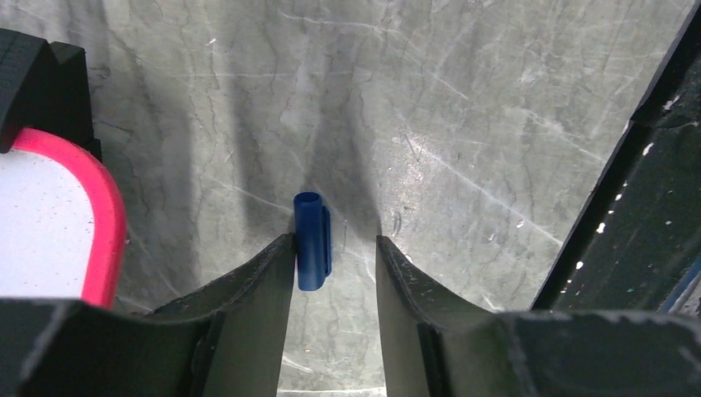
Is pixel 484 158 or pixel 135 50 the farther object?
pixel 484 158

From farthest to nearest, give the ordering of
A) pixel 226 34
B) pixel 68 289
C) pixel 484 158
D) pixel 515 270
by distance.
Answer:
pixel 515 270
pixel 484 158
pixel 226 34
pixel 68 289

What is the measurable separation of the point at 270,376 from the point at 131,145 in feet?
0.311

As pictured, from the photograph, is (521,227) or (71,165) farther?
(521,227)

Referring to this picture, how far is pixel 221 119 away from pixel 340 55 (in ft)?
0.157

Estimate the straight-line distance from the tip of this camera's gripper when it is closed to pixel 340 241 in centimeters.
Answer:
0.6

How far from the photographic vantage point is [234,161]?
0.135 m

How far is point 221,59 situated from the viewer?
0.390ft

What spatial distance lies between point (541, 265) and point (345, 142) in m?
0.113

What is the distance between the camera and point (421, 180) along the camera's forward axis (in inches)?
5.70

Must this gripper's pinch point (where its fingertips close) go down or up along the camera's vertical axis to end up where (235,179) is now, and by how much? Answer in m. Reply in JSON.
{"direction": "up", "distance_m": 0.026}

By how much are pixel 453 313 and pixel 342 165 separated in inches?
3.14

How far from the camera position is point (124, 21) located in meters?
0.112

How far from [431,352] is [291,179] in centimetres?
10.3

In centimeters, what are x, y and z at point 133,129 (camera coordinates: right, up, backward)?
(-7.7, 2.6, -12.7)

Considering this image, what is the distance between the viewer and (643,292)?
0.591 feet

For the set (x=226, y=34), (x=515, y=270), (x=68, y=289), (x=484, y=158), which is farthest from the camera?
(x=515, y=270)

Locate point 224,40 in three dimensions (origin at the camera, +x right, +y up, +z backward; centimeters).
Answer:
(-4.1, 5.2, -11.7)

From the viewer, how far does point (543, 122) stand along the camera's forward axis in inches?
5.42

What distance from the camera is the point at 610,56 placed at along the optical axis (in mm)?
128

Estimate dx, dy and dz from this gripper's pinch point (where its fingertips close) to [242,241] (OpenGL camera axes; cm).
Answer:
(-3.9, 0.0, -0.2)

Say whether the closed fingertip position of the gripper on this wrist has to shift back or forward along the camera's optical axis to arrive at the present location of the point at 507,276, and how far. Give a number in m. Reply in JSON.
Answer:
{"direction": "forward", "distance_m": 0.022}

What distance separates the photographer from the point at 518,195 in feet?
0.496

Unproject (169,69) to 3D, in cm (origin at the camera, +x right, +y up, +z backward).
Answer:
(-6.1, 4.4, -11.9)

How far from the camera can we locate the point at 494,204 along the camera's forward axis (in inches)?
6.00

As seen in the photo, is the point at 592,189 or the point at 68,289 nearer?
the point at 68,289

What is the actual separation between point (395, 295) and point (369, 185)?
0.065 metres
